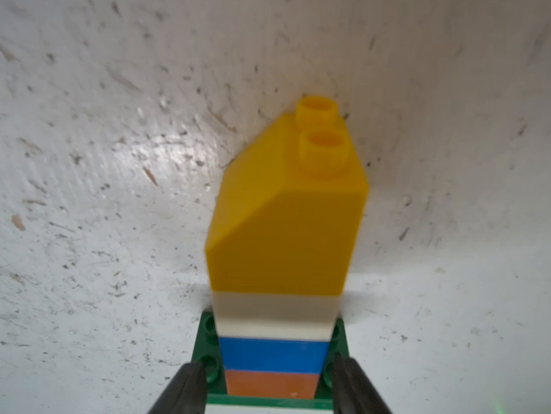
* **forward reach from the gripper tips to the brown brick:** 0.7 cm
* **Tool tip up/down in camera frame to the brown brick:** down
